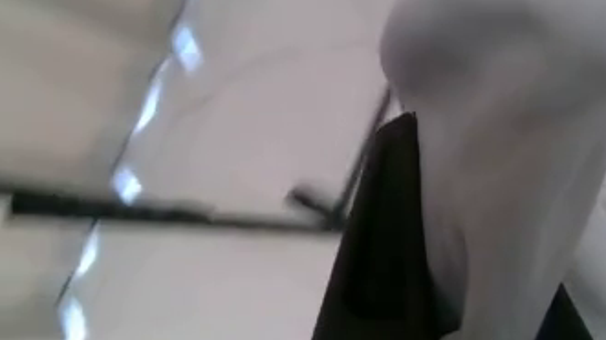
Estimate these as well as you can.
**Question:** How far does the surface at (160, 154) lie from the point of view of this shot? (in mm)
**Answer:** 1614 mm

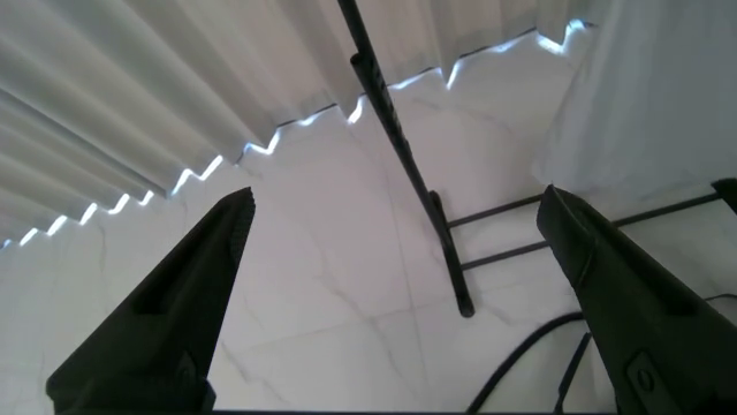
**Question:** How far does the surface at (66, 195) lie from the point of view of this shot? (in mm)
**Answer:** 1694 mm

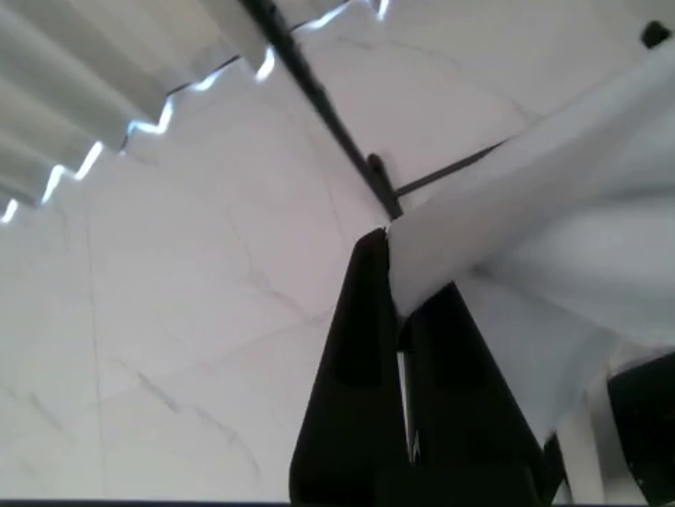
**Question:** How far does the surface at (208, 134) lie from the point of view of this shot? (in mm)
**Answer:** 1464 mm

